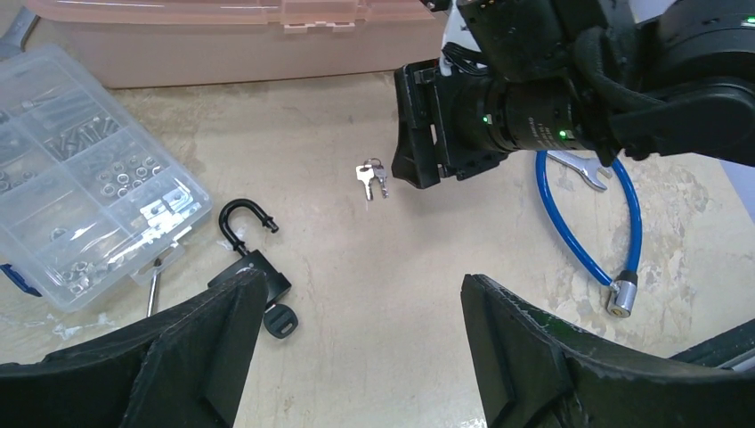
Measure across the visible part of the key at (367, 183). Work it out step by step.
True size ≈ 3.9 cm
Endpoints: (364, 166), (370, 200)
Size in the image = sqrt((370 - 364)^2 + (200 - 166)^2) = 35 px
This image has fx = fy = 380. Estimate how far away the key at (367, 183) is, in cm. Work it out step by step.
Depth = focal length * true size / size in the image = 380 * 3.9 / 35 = 42.3 cm
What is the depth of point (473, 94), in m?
0.278
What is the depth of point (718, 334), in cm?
51.3
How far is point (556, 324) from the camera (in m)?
0.093
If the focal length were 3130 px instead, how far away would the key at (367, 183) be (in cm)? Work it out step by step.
Depth = focal length * true size / size in the image = 3130 * 3.9 / 35 = 348.8 cm
